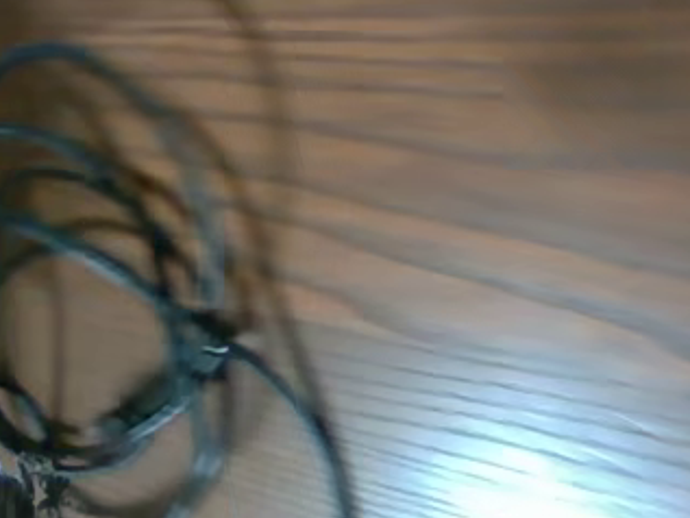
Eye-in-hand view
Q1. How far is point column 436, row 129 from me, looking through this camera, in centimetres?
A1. ~19.4 cm

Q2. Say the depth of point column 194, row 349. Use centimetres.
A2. ~24.2 cm

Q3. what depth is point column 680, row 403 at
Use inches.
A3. ~6.7 in

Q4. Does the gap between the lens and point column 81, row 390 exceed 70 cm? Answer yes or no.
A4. No

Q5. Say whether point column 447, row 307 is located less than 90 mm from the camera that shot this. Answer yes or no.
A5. No

